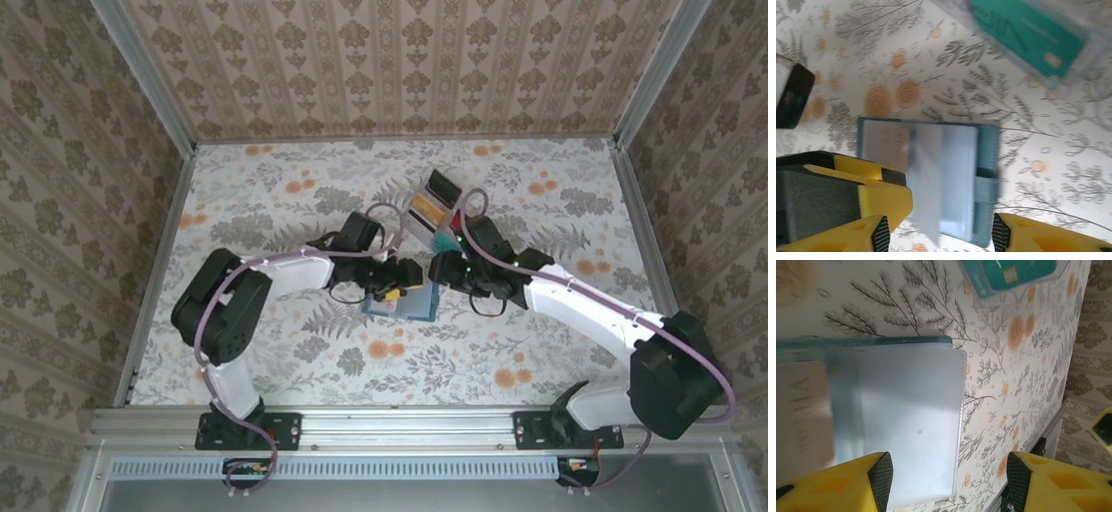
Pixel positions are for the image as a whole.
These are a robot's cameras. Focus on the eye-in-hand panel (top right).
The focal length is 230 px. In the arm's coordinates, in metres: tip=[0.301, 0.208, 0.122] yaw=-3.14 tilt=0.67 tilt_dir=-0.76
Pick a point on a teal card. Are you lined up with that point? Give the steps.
Teal card: pixel (1027, 36)
Going straight down, the gripper lands at: (1005, 180)
Offset right in the picture ≈ 0.025 m
Offset up in the picture ≈ 0.100 m
Picture right, in the arm's axes = (cos(yaw), sin(yaw)) = (cos(-3.14), sin(-3.14)) = (-1.000, -0.002)
Picture up, in the arm's axes = (-sin(yaw), cos(yaw)) = (0.002, -1.000)
Move = offset right · picture right + offset up · picture up = 0.025 · (-1.000, -0.002) + 0.100 · (0.002, -1.000) = (-0.025, -0.100) m
Target = tip + move = (0.301, 0.208) + (-0.025, -0.100) = (0.276, 0.108) m
Length of the move = √((-0.025)² + (-0.100)²) = 0.103 m
Lined up (within 0.02 m)? 0.103 ≥ 0.02, so no
